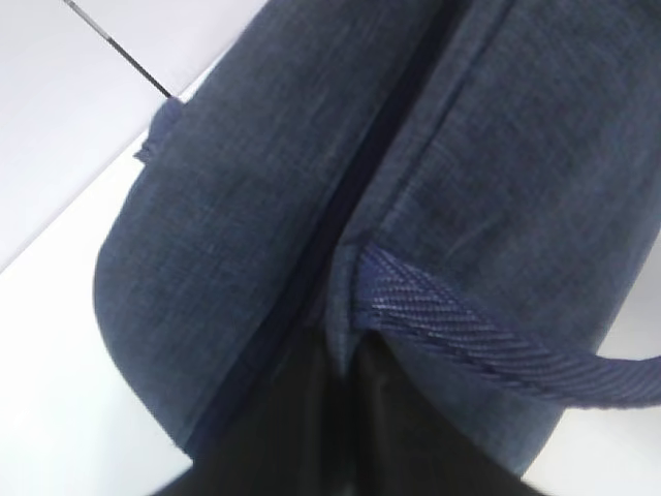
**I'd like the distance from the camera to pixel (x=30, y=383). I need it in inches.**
14.1 in

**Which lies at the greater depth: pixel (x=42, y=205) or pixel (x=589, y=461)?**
pixel (x=42, y=205)

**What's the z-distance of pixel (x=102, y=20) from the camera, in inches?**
13.8 in

